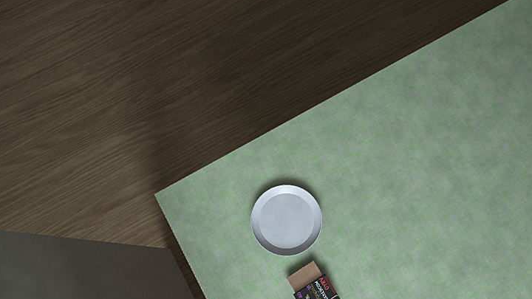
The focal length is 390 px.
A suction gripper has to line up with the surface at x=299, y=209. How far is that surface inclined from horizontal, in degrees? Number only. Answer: 0
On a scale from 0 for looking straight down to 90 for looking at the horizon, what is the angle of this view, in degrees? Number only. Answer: 17
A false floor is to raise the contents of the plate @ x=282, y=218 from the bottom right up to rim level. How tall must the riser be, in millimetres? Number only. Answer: 15
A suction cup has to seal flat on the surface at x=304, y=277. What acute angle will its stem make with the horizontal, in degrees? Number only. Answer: 90
